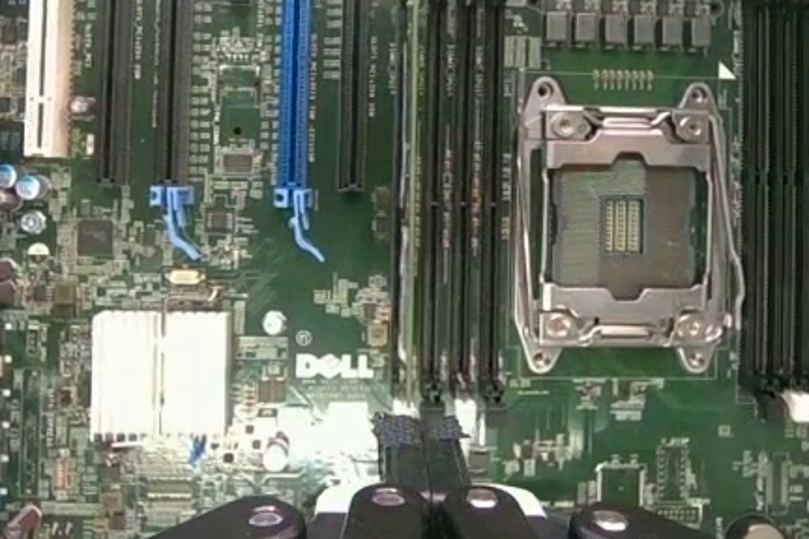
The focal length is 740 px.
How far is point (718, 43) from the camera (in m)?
0.266
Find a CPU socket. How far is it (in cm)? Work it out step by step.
Location: (622, 223)
Endpoints: (628, 107), (628, 347)
Span in pixels = 347 - 107 = 240 px
Actual span: about 8.4 cm
Depth = focal length * actual span / span in pixels = 740 * 8.4 / 240 = 25.9 cm
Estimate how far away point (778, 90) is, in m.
0.263
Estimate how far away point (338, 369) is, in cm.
25.5
